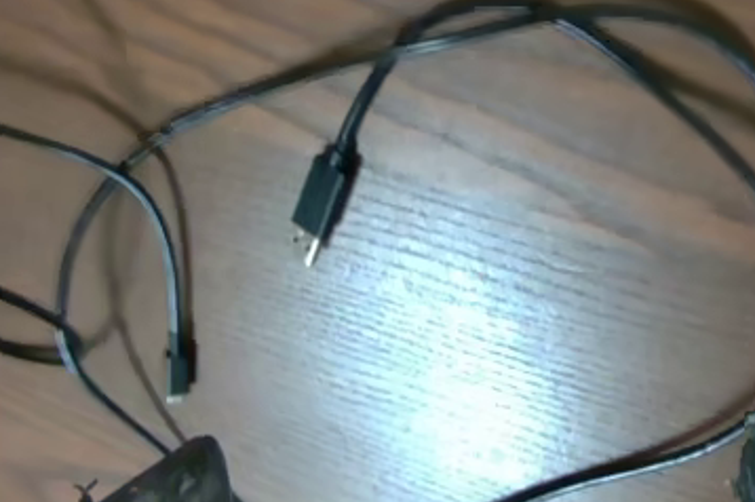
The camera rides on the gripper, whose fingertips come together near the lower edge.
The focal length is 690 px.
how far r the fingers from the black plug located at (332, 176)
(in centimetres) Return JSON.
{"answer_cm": 16.3}
